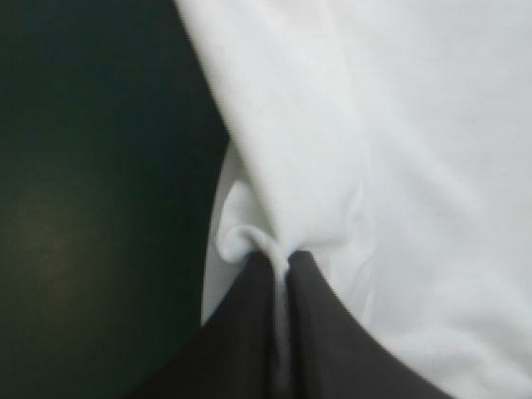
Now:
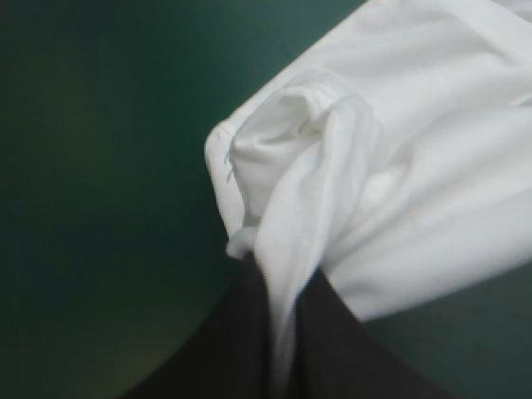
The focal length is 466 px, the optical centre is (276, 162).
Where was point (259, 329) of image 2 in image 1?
on the gripper
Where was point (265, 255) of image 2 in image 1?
moved
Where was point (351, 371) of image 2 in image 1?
on the gripper
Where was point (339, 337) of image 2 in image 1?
on the gripper
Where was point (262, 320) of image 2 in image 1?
on the gripper
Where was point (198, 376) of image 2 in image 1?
on the gripper
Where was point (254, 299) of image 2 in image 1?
on the gripper
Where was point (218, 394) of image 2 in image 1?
on the gripper
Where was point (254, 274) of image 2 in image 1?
on the gripper
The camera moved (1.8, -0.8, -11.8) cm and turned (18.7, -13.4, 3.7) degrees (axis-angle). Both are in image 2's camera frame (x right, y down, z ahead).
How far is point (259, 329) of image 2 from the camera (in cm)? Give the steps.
In image 1: it moves with the camera, so can't triangulate
Depth by eye ≈ 8.2 cm
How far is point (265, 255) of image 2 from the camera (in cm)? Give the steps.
In image 1: it moved, so can't triangulate
Depth by eye ≈ 11.1 cm
